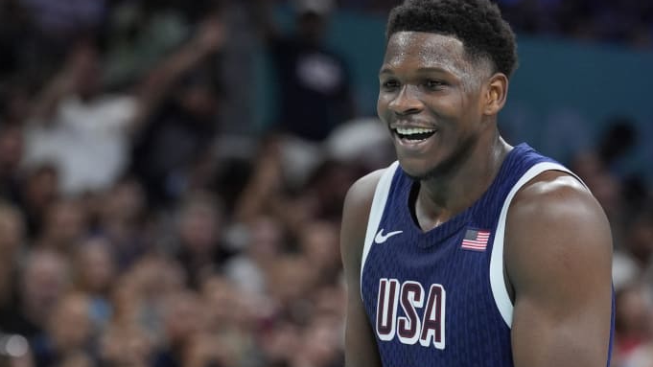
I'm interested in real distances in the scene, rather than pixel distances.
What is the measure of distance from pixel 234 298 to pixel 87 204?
1963mm

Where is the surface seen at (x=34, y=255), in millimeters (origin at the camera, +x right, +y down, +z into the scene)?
(-1664, 410, 14124)

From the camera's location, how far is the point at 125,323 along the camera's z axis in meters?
13.2

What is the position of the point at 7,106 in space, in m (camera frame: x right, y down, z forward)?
(-2.16, -0.52, 16.72)

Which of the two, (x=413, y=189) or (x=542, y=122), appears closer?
(x=413, y=189)

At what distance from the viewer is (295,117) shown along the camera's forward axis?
18.8 meters

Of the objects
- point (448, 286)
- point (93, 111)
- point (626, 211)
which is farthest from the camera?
point (626, 211)

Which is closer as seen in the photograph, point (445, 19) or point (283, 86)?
point (445, 19)

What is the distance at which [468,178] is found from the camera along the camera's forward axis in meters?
6.37

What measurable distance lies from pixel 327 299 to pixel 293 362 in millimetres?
1358

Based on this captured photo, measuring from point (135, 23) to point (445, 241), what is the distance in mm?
12443

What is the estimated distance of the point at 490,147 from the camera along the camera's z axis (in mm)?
6387

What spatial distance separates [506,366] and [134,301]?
7.91 m

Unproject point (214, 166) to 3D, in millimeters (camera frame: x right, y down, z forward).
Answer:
(-793, -122, 17500)

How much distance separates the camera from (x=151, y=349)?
13186mm

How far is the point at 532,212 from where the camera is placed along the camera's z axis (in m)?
5.86

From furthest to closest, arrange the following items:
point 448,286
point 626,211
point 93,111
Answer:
point 626,211 → point 93,111 → point 448,286

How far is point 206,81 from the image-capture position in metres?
18.2

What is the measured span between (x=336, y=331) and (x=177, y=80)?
3871mm

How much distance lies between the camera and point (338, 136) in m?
18.8

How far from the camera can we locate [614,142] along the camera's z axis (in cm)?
2088

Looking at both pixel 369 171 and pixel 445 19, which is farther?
pixel 369 171

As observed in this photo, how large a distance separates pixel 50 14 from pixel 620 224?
4.92 meters
